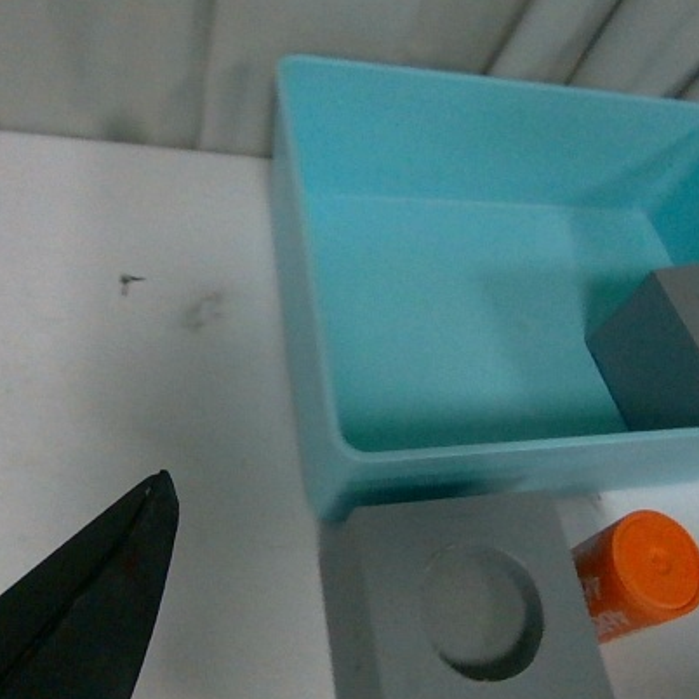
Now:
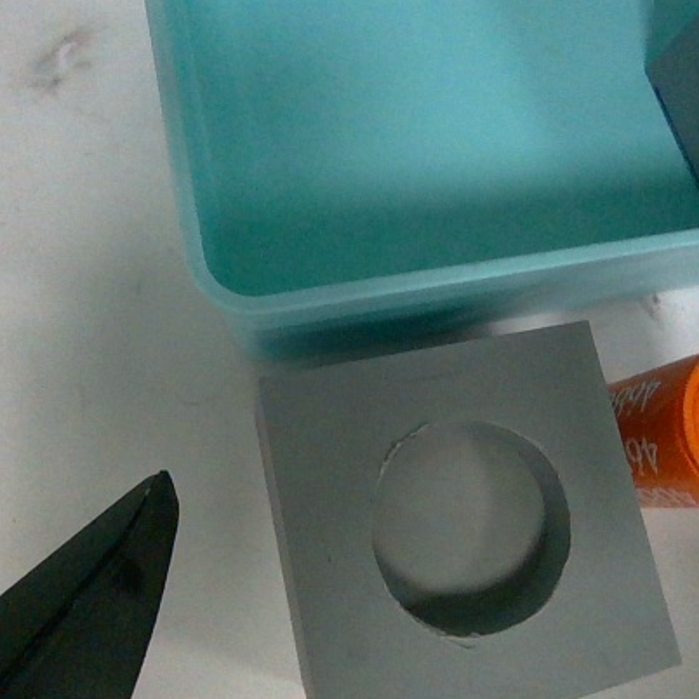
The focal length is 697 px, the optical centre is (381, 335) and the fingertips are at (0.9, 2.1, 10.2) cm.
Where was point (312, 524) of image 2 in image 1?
[384, 600]
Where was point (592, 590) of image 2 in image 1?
[559, 659]
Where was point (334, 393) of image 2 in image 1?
[399, 520]
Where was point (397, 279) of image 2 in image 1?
[444, 448]
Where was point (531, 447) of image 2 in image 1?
[518, 567]
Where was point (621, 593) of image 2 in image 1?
[578, 663]
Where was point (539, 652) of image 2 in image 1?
[526, 697]
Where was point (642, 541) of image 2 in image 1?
[590, 630]
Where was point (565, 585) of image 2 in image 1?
[542, 654]
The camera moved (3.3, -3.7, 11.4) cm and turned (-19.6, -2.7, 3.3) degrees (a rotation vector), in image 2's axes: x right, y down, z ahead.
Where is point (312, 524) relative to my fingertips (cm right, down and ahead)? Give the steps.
In image 1: (384, 600)
Lens distortion: small
Without the rotation = (384, 600) rotated by (19.6, 2.7, -3.3) degrees = (424, 349)
Parallax in y = 349 - 524 = -175 px
Pixels from centre = 349 - 335 = 14 px
Depth = (focal length · move down - pixels from centre · move ahead) / parallax = (697 · (-3.7) - 14 · 11.4) / (-175) = (-2578.9 - 159.6) / (-175) = -2738.5 / (-175) = 15.6 cm
Right of the camera = (x - centre x) · depth / focal length = (312 - 381) · 15.6 / 697 = -1.5 cm
Down from the camera = (y - centre y) · depth / focal length = (524 - 335) · 15.6 / 697 = 4.2 cm
From the fingertips = (right, down, depth) - fingertips = (-1.5, 4.2, 15.6) - (0.9, 2.1, 10.2) = (-2.4, 2.1, 5.4) cm
Between the fingers? no
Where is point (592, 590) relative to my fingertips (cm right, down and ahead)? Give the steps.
In image 1: (559, 659)
Lens distortion: small
Without the rotation = (559, 659) rotated by (19.6, 2.7, -3.3) degrees = (588, 392)
Parallax in y = 392 - 590 = -198 px
Pixels from centre = 392 - 335 = 57 px
Depth = (focal length · move down - pixels from centre · move ahead) / parallax = (697 · (-3.7) - 57 · 11.4) / (-198) = (-2578.9 - 649.8) / (-198) = -3228.7 / (-198) = 16.3 cm
Right of the camera = (x - centre x) · depth / focal length = (592 - 381) · 16.3 / 697 = 4.9 cm
Down from the camera = (y - centre y) · depth / focal length = (590 - 335) · 16.3 / 697 = 6.0 cm
From the fingertips = (right, down, depth) - fingertips = (4.9, 6.0, 16.3) - (0.9, 2.1, 10.2) = (4.0, 3.9, 6.1) cm
Between the fingers? no
